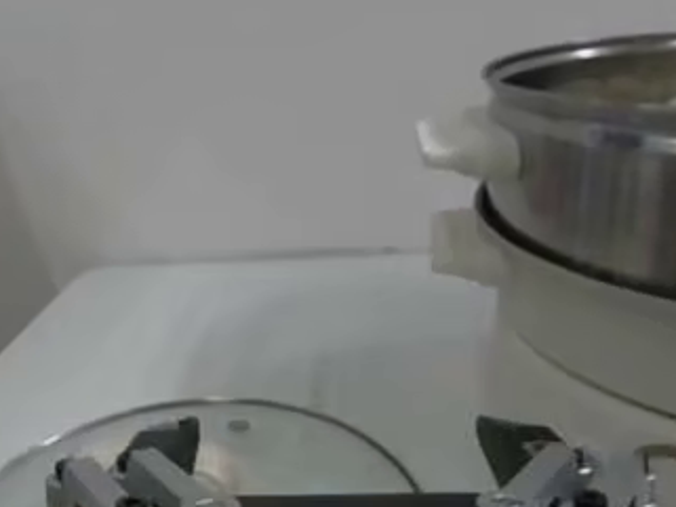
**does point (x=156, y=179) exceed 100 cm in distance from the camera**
Nope

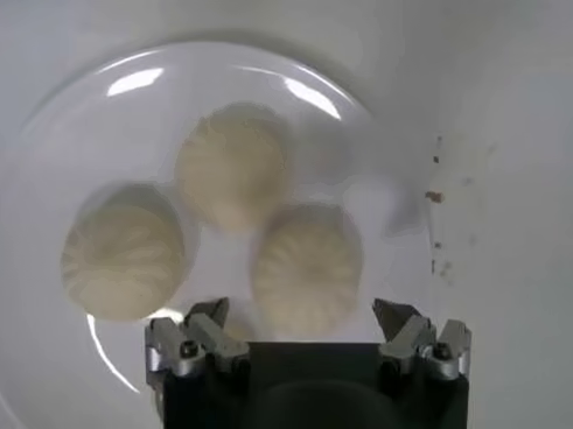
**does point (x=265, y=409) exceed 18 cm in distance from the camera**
Nope

